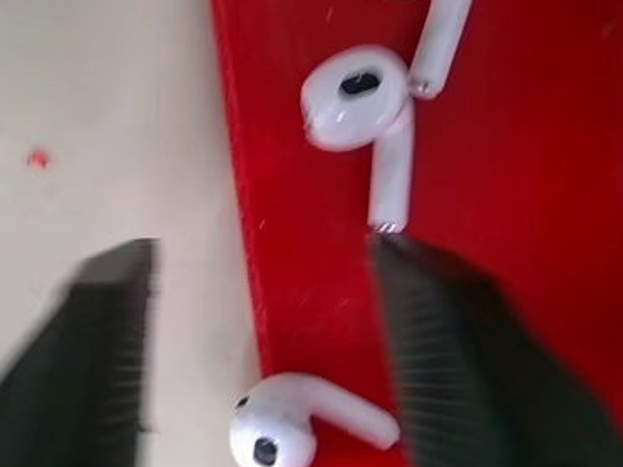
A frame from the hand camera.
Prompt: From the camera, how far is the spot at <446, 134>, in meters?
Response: 0.14 meters

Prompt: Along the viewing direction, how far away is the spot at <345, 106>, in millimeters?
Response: 122 millimeters

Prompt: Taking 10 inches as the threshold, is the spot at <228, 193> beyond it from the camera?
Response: Nope

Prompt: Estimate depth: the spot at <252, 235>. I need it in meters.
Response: 0.13 meters

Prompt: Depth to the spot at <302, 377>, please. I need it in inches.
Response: 5 inches

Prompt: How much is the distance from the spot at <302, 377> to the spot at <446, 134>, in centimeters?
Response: 6 centimeters

